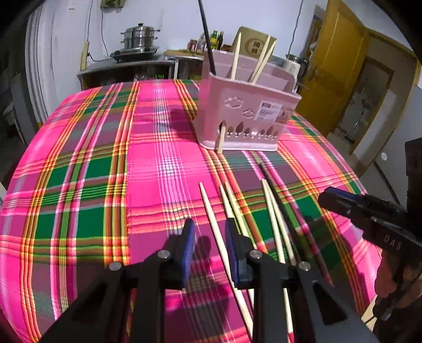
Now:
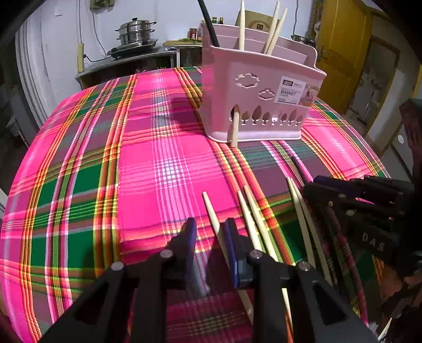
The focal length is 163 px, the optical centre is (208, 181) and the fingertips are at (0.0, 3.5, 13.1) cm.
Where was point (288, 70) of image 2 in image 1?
[267, 95]
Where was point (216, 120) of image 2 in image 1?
[207, 131]
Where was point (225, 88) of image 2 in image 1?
[216, 108]
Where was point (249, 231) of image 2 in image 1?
[227, 214]
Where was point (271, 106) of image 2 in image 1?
[252, 123]
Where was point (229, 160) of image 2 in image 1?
[215, 163]
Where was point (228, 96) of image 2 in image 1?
[218, 113]
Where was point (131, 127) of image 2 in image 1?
[136, 130]
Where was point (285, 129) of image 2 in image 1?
[263, 142]
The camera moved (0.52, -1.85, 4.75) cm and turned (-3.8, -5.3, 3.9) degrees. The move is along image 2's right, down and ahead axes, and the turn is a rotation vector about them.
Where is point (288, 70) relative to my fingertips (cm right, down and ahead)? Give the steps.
Match in image 1: (267, 95)
Lens distortion: too large to triangulate
Depth ≈ 12.4 cm
Right of the camera ≈ 8.3 cm
Down from the camera ≈ -11.4 cm
From the fingertips = (right, down, depth) − fingertips = (8.3, -11.4, 12.4) − (0.0, 3.5, 13.1) = (8.3, -14.9, -0.7) cm
Would closing now pinch that exact spot? no
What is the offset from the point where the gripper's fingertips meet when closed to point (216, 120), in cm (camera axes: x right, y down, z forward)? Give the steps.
Match in image 1: (207, 131)
Lens distortion: small
Without the rotation = (207, 131) rotated by (3.8, 5.3, -3.9) degrees = (218, 118)
Disparity in x = 218 − 216 = 2 px, too small to triangulate
Depth ≈ 17.4 cm
Right of the camera ≈ 0.9 cm
Down from the camera ≈ -6.8 cm
From the fingertips = (right, down, depth) − fingertips = (0.9, -6.8, 17.4) − (0.0, 3.5, 13.1) = (0.9, -10.3, 4.3) cm
Would closing now pinch that exact spot? no
